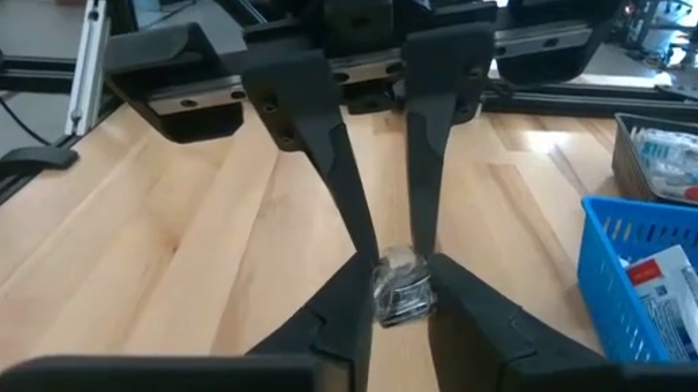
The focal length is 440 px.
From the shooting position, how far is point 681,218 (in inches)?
10.19

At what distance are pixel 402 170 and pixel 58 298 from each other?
0.276 m

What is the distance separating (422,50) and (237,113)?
0.290 ft

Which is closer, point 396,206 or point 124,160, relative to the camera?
point 396,206

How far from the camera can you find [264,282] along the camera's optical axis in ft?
0.915

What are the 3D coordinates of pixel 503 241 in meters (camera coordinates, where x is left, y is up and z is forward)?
(-0.115, -0.034, 0.322)

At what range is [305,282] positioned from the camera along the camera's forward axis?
280 millimetres

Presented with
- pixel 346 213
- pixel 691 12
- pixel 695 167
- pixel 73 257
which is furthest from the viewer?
pixel 691 12

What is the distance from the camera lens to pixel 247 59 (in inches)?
5.94

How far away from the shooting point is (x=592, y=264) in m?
0.257

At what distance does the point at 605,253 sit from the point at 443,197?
151 mm

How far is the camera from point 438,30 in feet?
0.468

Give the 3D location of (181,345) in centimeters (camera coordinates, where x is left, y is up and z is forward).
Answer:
(9.0, -8.0, 23.7)

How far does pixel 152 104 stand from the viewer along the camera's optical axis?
0.563ft

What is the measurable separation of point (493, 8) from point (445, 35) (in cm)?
2.7

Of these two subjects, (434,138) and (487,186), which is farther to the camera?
(487,186)

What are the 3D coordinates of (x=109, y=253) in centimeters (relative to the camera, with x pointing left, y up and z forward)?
(15.9, -3.9, 29.6)

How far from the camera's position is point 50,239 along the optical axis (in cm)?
30.6

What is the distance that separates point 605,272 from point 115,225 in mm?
323

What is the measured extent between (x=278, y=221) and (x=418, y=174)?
20.8 centimetres

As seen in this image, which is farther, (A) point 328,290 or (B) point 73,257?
(B) point 73,257

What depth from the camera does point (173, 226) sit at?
32.2 cm

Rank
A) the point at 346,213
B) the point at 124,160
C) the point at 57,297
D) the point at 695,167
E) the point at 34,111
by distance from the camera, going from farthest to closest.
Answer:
the point at 34,111 > the point at 124,160 > the point at 695,167 > the point at 57,297 > the point at 346,213
